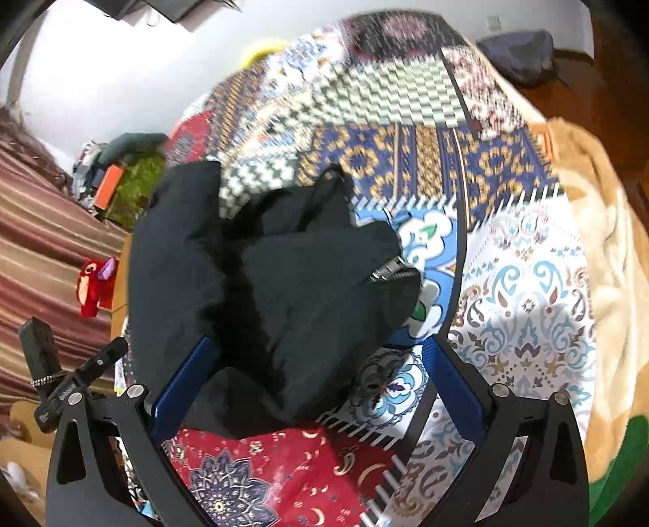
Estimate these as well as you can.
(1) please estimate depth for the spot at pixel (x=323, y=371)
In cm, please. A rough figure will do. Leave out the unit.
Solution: 16
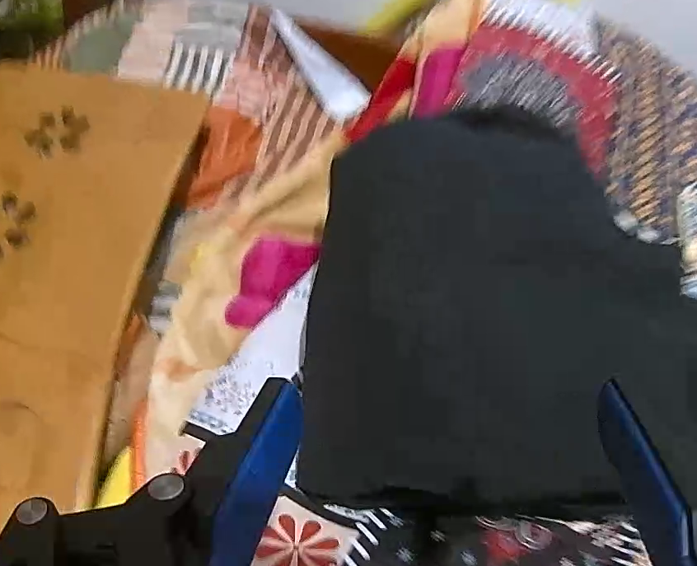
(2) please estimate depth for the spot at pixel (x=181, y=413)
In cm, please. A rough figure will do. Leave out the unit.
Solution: 30
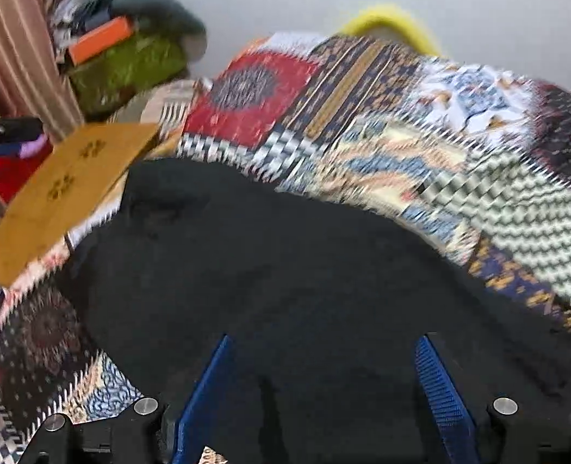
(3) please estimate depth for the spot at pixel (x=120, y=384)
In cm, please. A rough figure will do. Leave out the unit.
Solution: 25
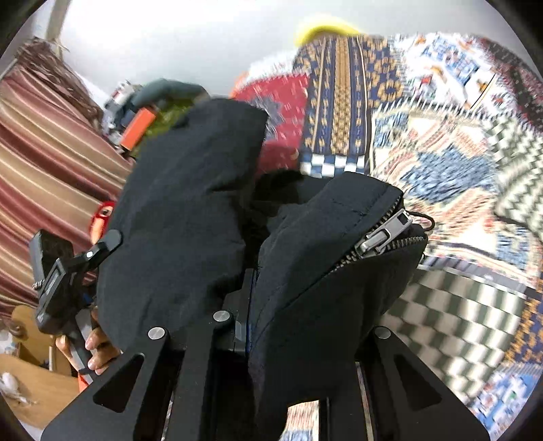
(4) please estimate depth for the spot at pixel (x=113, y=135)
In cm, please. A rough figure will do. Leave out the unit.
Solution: 112
